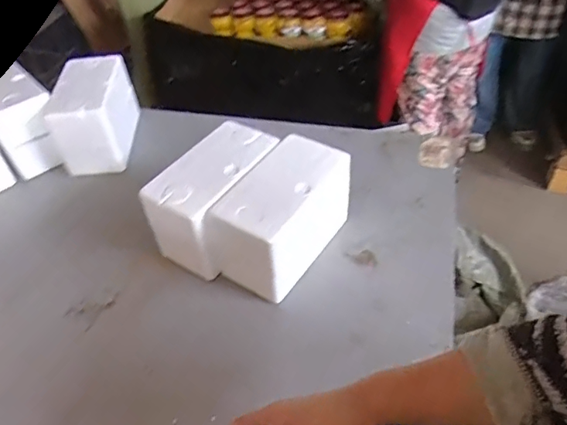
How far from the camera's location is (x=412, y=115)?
166.1 centimetres

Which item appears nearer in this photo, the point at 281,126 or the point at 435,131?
the point at 281,126

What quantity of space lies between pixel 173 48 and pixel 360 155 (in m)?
1.152

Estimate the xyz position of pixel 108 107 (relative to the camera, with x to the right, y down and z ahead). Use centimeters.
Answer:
(-35.3, -21.3, 97.6)

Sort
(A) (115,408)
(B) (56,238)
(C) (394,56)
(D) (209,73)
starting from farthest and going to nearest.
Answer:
(D) (209,73) → (C) (394,56) → (B) (56,238) → (A) (115,408)

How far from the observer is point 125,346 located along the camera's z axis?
0.720 meters

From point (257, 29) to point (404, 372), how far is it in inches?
62.29

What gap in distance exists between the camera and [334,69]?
1769 mm

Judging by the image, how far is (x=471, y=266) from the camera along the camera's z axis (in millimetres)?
1557

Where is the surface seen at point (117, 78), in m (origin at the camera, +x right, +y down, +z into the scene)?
(-0.366, -0.297, 1.069)

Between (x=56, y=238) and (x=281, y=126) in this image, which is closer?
(x=56, y=238)

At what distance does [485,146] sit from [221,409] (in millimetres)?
1893

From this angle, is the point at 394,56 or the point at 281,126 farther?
the point at 394,56

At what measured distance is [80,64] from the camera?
1052 mm

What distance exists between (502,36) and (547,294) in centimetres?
98.1

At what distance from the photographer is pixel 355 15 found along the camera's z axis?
1634 mm

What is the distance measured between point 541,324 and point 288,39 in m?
1.550

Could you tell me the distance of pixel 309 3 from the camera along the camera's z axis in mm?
1887

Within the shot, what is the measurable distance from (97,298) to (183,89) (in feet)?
4.295

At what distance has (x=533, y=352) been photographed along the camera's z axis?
397mm

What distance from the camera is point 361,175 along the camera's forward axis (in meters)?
1.031

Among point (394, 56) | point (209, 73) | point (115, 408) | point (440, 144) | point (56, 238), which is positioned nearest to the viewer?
point (115, 408)

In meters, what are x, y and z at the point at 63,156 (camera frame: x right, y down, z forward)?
(-0.456, -0.116, 1.003)
